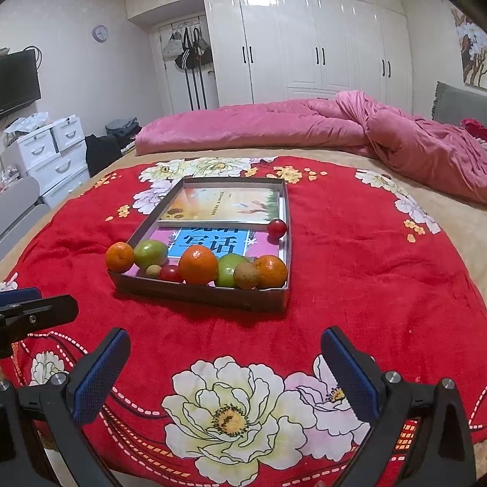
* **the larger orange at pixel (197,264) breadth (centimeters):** 4.1
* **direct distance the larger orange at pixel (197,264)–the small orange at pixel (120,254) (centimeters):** 10.8
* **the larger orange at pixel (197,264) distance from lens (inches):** 8.9
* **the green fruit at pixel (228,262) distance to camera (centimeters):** 25.6
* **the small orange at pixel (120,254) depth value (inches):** 10.3
